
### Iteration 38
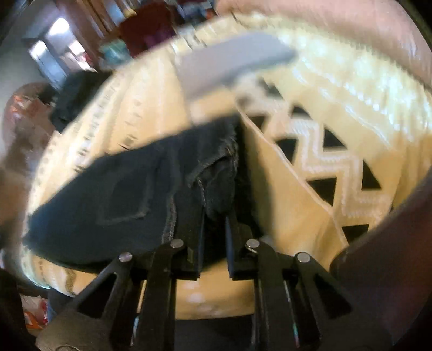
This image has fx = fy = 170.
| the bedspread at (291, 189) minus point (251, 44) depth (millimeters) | -187 |
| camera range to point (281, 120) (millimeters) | 228 |

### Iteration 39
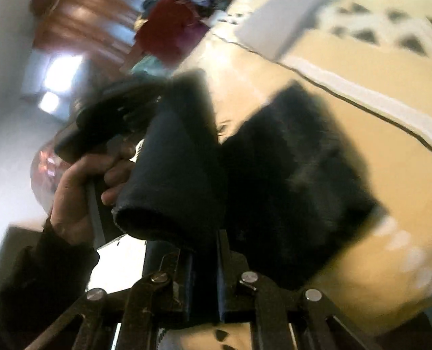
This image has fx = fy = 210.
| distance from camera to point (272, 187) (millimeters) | 174 |
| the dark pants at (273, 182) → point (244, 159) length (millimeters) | 53 |
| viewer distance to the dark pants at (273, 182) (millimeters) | 176 |
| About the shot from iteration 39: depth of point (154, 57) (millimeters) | 1459 |
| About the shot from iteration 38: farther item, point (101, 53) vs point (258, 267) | point (101, 53) |
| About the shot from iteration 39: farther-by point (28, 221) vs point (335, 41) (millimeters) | 1241 |
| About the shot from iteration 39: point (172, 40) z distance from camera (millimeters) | 1381 |
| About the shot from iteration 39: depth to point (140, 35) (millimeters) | 1332 |
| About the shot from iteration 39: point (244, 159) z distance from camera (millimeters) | 220 |
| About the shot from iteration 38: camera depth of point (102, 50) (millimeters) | 967 |
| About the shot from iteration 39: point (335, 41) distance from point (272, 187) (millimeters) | 246 |
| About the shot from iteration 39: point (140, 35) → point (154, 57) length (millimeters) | 240 |
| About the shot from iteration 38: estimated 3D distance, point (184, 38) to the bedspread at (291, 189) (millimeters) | 1021 |
